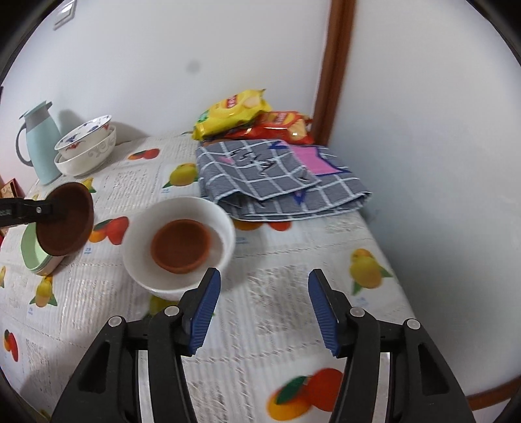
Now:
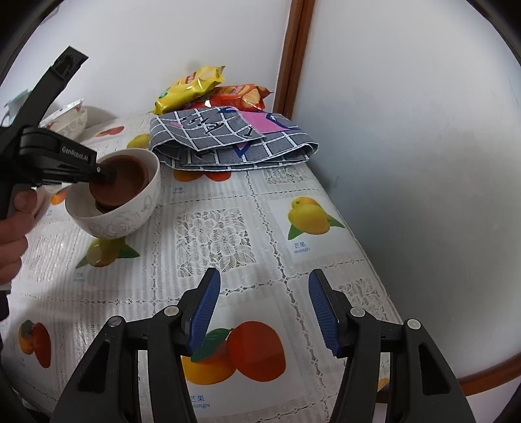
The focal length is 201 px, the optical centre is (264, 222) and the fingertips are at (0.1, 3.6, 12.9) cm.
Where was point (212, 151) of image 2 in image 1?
[273, 199]
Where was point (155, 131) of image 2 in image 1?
[210, 173]
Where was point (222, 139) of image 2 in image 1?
[279, 183]
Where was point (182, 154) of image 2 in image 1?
[242, 201]
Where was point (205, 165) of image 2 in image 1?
[268, 214]
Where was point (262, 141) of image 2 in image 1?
[318, 185]
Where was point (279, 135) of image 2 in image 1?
[333, 179]
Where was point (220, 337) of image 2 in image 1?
[301, 383]
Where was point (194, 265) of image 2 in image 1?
[272, 323]
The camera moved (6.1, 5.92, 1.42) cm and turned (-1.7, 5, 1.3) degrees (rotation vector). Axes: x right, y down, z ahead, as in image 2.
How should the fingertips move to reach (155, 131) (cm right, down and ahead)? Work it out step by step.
Match in image 1: (210, 173)
Lens distortion: too large to triangulate
Estimated depth: about 24.3 cm
Right of the camera: about -16.1 cm
Down from the camera: about -13.4 cm
From the fingertips = (right, down, depth) - fingertips = (-16.1, -13.4, 24.3) - (0.1, 3.6, 12.9) = (-16.2, -17.0, 11.4) cm
Would the fingertips close on that exact spot? no
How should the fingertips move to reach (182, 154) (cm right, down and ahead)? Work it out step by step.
Match in image 1: (242, 201)
Lens distortion: too large to triangulate
Estimated depth: about 25.6 cm
Right of the camera: about -11.6 cm
Down from the camera: about -9.5 cm
From the fingertips = (right, down, depth) - fingertips = (-11.6, -9.5, 25.6) - (0.1, 3.6, 12.9) = (-11.7, -13.1, 12.7) cm
Would the fingertips close on that exact spot? no
